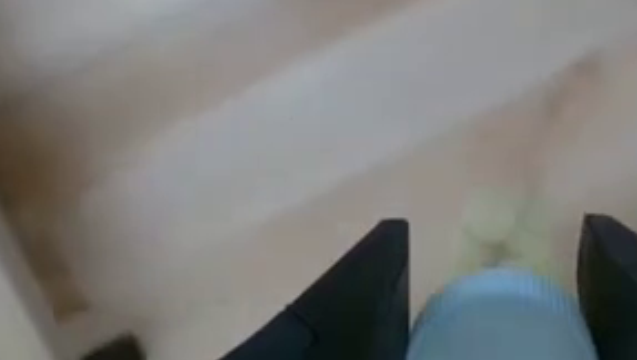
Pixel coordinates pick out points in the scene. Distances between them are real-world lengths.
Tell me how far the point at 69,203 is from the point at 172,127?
0.149 ft

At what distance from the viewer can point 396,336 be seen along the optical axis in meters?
0.095

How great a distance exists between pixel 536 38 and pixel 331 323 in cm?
19.3

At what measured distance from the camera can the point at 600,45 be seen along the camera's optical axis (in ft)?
0.779

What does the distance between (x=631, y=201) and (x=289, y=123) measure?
0.404 ft

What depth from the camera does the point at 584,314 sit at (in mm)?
92

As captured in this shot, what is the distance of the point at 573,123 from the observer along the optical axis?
24.1cm

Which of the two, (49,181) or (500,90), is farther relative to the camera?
(49,181)

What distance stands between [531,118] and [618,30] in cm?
4.3

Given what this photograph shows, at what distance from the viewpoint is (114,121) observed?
0.865ft

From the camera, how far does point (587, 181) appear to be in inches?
9.55

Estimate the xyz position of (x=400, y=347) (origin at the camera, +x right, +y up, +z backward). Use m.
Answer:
(0.011, -0.022, -0.095)

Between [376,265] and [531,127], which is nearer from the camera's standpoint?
[376,265]

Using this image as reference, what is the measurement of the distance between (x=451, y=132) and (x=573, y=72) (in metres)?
0.048

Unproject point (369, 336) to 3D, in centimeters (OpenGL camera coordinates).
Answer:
(0.6, -1.7, -7.9)

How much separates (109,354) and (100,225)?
0.045m

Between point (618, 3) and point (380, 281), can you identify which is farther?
point (618, 3)

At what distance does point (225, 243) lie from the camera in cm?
26.2

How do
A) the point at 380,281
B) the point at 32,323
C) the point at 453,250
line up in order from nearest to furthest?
the point at 380,281, the point at 32,323, the point at 453,250

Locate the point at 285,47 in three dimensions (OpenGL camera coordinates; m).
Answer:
(-0.011, 0.046, -0.253)

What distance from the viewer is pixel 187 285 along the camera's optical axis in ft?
0.871

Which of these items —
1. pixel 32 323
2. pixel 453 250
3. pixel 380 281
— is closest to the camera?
pixel 380 281

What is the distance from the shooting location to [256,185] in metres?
0.259
